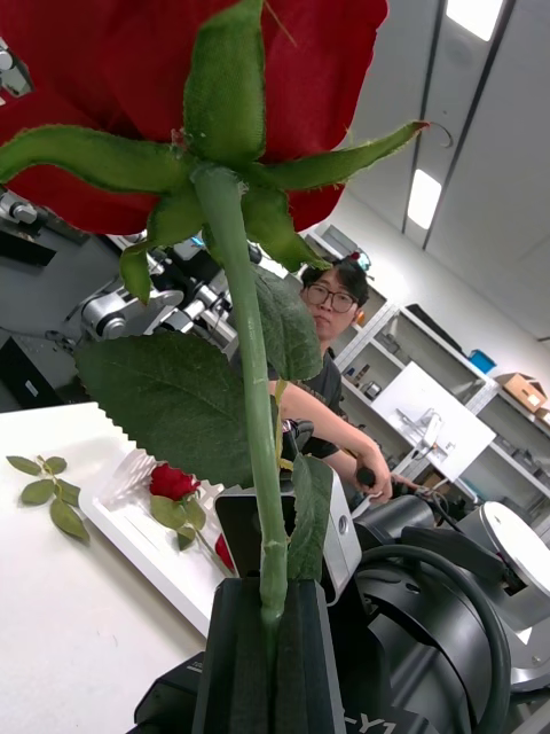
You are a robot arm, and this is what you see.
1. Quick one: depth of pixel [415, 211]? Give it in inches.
192.2
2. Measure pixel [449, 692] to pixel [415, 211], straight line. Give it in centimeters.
527.4
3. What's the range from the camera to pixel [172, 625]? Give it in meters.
0.561
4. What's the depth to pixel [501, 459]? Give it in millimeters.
5098
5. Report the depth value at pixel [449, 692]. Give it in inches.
6.3
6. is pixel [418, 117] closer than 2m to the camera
No
